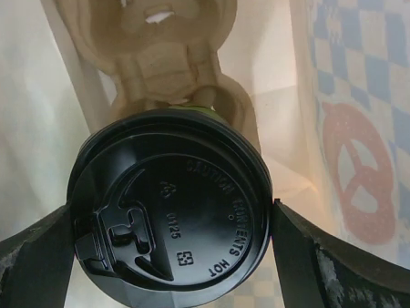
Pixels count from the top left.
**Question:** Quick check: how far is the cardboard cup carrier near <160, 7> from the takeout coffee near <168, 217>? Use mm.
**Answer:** Looks like 166 mm.

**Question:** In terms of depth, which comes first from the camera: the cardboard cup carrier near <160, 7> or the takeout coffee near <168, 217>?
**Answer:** The takeout coffee, it seems.

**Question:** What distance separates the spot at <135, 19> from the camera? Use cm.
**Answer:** It's 24.5 cm away.

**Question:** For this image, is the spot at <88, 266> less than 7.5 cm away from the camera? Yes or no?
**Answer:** no

